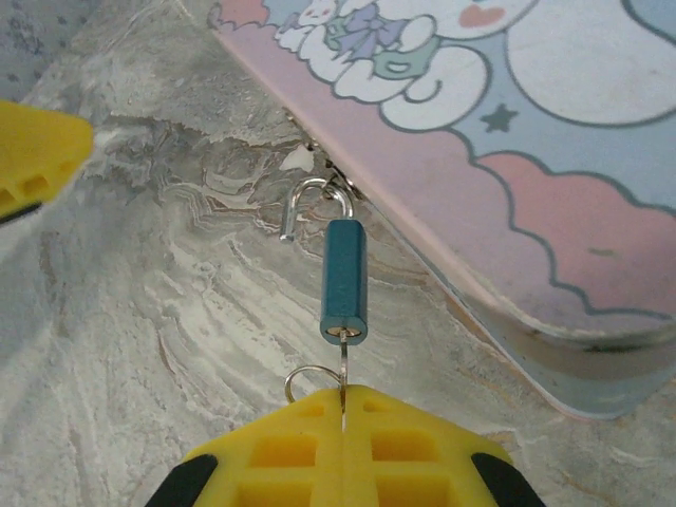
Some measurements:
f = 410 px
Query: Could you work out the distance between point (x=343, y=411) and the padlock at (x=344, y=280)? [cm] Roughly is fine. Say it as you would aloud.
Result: three centimetres
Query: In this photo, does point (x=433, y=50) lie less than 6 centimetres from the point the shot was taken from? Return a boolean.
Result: false
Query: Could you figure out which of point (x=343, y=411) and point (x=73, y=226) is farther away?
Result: point (x=73, y=226)
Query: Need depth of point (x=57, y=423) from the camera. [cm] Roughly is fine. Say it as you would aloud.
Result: twenty centimetres
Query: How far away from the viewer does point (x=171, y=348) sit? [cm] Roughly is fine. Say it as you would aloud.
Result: nineteen centimetres
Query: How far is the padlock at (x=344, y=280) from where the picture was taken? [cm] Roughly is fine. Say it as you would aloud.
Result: nine centimetres
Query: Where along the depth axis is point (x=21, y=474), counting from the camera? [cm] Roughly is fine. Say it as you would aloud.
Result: nineteen centimetres
